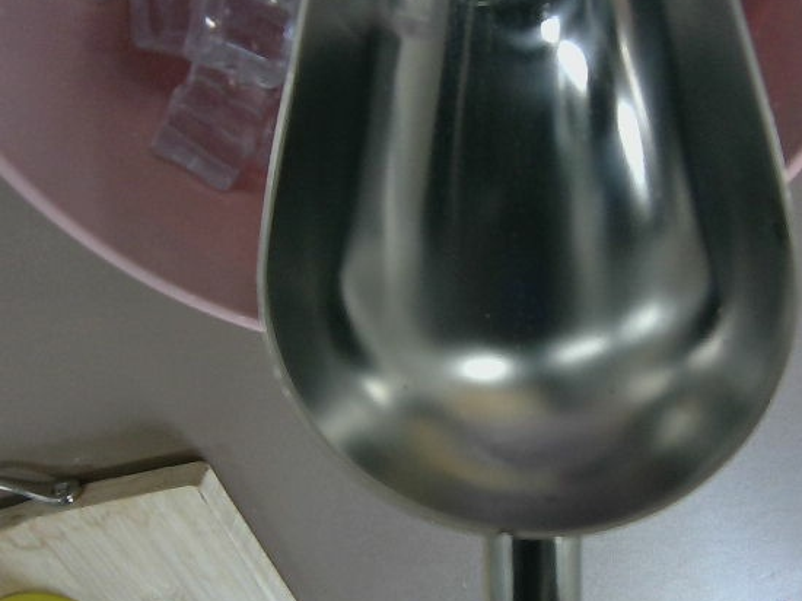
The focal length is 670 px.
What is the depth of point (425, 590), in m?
0.38
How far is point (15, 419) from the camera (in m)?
0.29
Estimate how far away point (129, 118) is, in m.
0.16
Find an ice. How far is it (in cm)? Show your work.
Location: (215, 120)
Opposite edges: (194, 174), (232, 79)
Apparent size = sqrt((232 - 194)^2 + (174 - 79)^2) = 102 px
True size ≈ 2.6 cm
Depth = focal length * true size / apparent size = 670 * 2.6 / 102 = 17.1 cm
